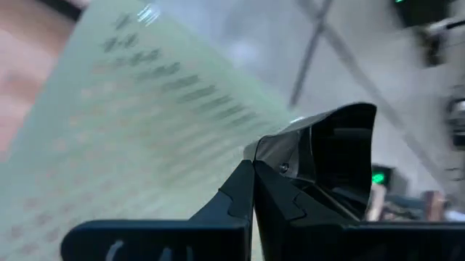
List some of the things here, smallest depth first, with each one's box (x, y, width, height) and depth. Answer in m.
pale green printed sheet: [0, 0, 294, 241]; 0.149 m
black electronic device: [372, 164, 22, 27]; 1.952 m

